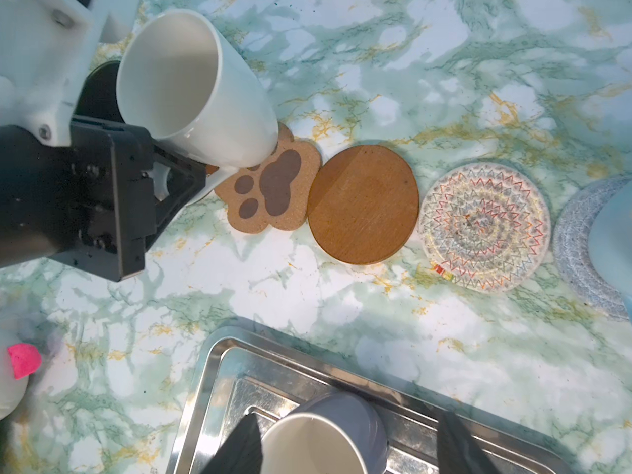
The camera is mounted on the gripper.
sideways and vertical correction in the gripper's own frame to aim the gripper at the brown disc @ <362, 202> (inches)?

Right 0.8in, down 1.1in.

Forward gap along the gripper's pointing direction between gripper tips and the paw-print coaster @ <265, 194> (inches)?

Approx. 11.0in.

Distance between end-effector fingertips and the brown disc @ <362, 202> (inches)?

Approx. 9.6in.

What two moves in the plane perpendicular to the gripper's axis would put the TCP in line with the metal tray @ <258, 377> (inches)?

Left 3.2in, down 6.9in.

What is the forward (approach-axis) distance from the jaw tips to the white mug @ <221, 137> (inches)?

Approx. 6.7in.

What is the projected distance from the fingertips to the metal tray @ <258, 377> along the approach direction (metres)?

Approx. 0.178m.

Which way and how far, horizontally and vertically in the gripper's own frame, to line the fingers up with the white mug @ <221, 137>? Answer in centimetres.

Left 8.1cm, up 4.3cm.

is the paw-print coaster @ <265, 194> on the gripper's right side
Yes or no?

No.

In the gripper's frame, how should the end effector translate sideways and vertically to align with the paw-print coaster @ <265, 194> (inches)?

Left 3.2in, down 1.3in.

